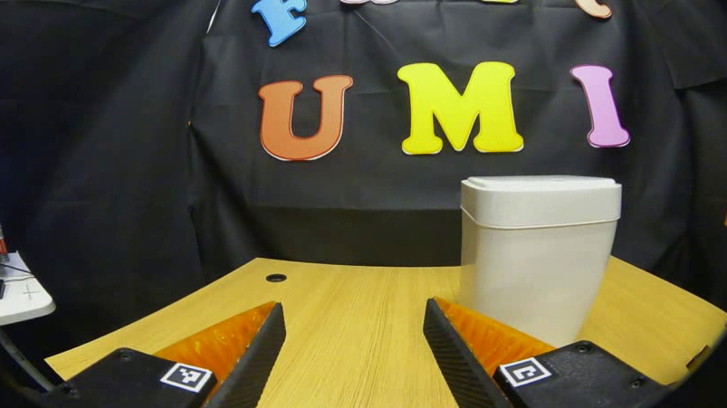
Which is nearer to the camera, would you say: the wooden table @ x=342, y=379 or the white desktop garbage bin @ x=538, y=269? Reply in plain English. Comparing the wooden table @ x=342, y=379 with the white desktop garbage bin @ x=538, y=269, the nearer to the camera is the white desktop garbage bin.
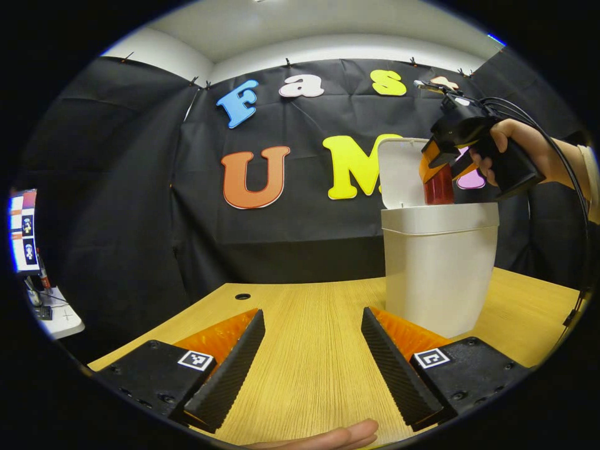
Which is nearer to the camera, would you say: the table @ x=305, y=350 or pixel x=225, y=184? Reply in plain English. Comparing the table @ x=305, y=350 with pixel x=225, y=184, the nearer to the camera is the table @ x=305, y=350.
